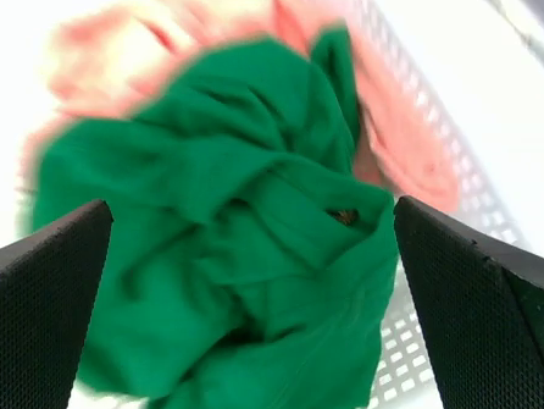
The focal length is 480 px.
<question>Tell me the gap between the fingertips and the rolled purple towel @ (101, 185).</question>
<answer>can't see any rolled purple towel</answer>
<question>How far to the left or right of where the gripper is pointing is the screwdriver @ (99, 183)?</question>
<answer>no screwdriver visible</answer>
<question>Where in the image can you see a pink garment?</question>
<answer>(101, 60)</answer>
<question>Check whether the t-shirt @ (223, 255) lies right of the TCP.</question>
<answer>nope</answer>
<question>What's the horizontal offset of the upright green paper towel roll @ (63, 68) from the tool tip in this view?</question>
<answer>no upright green paper towel roll in view</answer>
